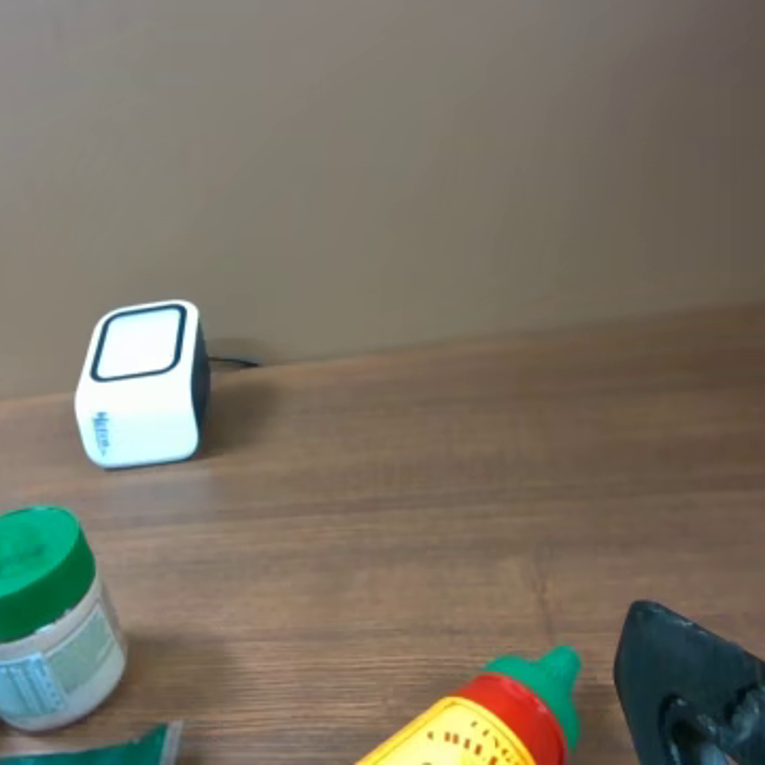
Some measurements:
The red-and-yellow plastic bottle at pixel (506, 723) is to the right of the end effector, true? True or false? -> True
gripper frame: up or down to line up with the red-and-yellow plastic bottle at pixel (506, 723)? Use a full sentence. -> In the end effector's frame, the vertical direction toward the red-and-yellow plastic bottle at pixel (506, 723) is down.
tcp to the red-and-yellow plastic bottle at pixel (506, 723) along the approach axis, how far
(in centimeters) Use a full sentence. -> Moving straight along its axis, the tool tip reaches the level of the red-and-yellow plastic bottle at pixel (506, 723) after 8.8 cm.
